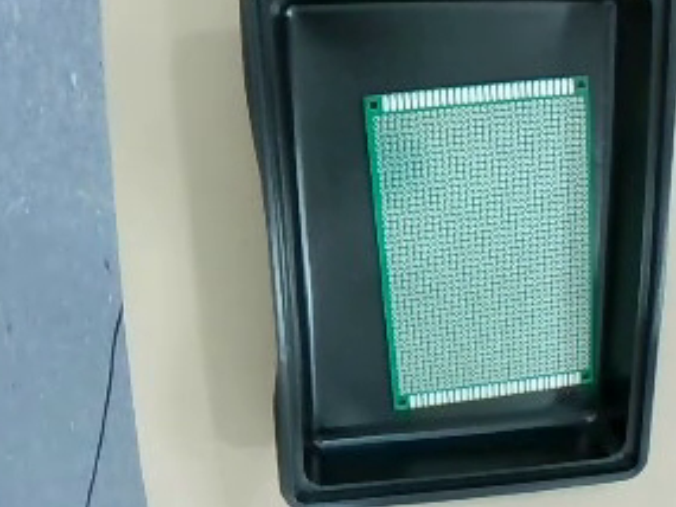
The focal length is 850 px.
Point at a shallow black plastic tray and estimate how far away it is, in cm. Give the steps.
Location: (340, 29)
Endpoints: (269, 238), (664, 209)
Apparent size = sqrt((664 - 269)^2 + (238 - 209)^2) = 396 px
True size: about 13.2 cm
Distance from the camera = focal length * true size / apparent size = 850 * 13.2 / 396 = 28.3 cm
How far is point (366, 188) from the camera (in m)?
0.293
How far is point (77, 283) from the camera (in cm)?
119.7
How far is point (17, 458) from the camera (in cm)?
129.1
